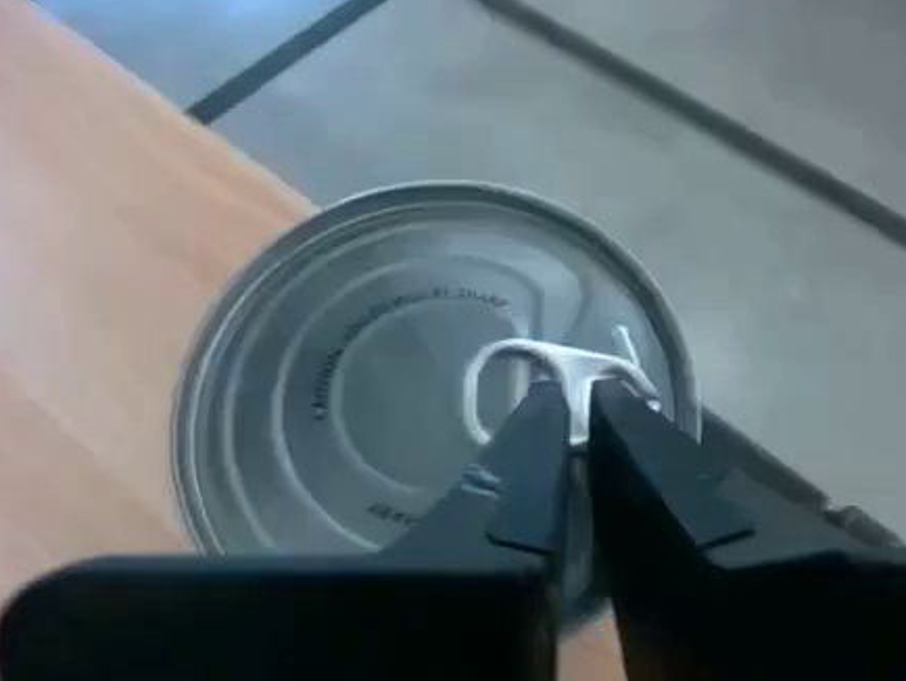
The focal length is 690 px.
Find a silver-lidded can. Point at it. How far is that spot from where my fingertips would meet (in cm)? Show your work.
Where the fingertips would meet: pixel (597, 421), depth: about 10.9 cm
Silver-lidded can: pixel (326, 443), depth: about 12.6 cm
Forward = object depth - fingertip depth = 12.6 - 10.9 = 1.7 cm
Right of the fingertips: about -4.8 cm
Down from the fingertips: about 0.7 cm
Total distance = sqrt(forward^2 + right^2 + down^2) = sqrt(1.7^2 + (-4.8)^2 + 0.7^2) = 5.1 cm
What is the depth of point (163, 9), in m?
1.70
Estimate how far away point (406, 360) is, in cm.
13.0
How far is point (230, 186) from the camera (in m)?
0.21
